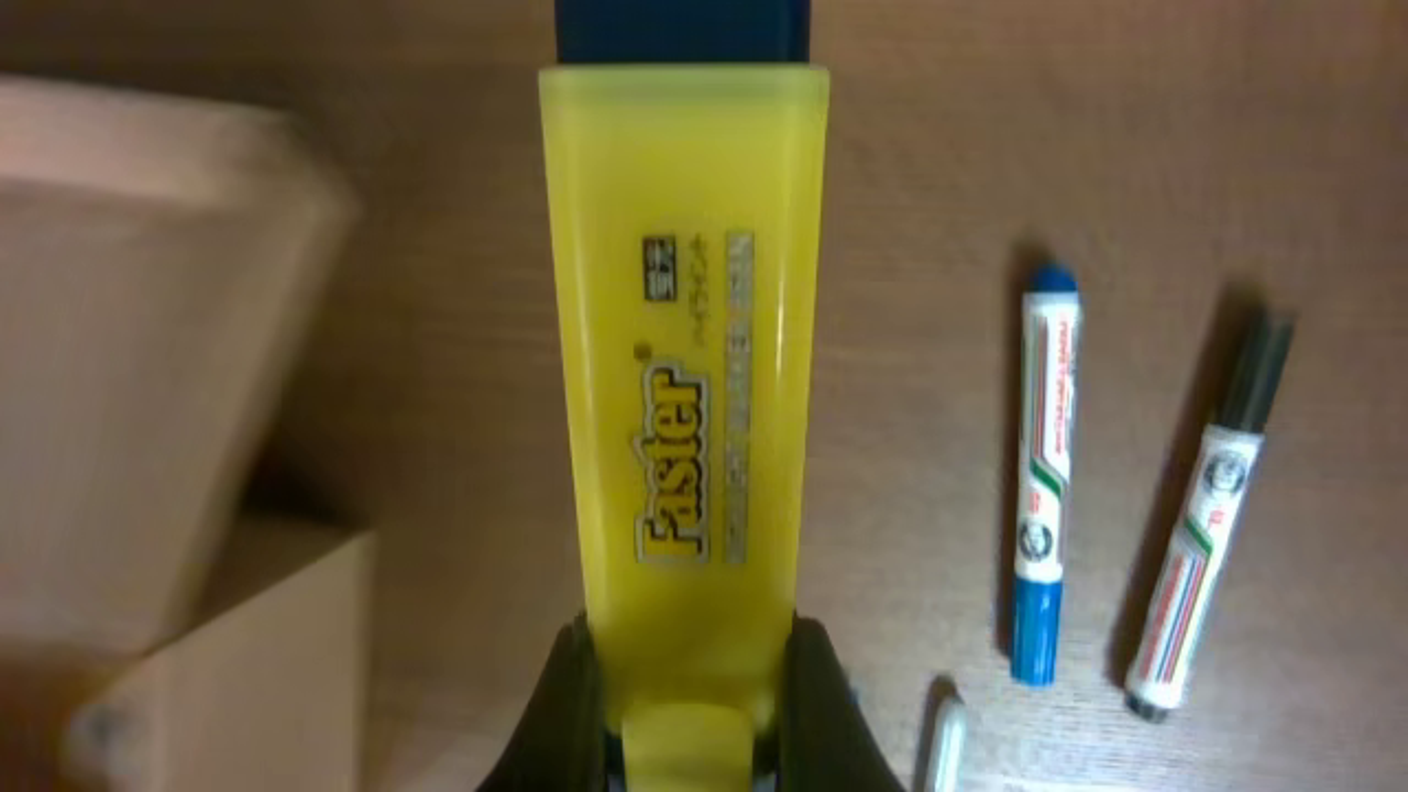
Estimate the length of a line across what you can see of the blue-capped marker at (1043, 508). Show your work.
True size ~ 14.0 cm
Edge pixels: (1037, 685), (1053, 265)
Size in pixels = sqrt((1053 - 1037)**2 + (685 - 265)**2) = 420 px
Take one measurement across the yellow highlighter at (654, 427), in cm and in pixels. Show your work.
True size ~ 2.4 cm
Edge pixels: (571, 429), (806, 426)
Size in pixels = sqrt((806 - 571)**2 + (429 - 426)**2) = 235 px
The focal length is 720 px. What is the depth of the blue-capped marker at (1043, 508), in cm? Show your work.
Distance = focal length * true size / size in pixels = 720 * 14.0 / 420 = 24.0 cm
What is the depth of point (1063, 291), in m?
0.219
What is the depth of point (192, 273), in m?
0.216
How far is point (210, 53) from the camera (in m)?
0.251
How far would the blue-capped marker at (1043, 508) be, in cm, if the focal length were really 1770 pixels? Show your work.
Distance = focal length * true size / size in pixels = 1770 * 14.0 / 420 = 59.0 cm
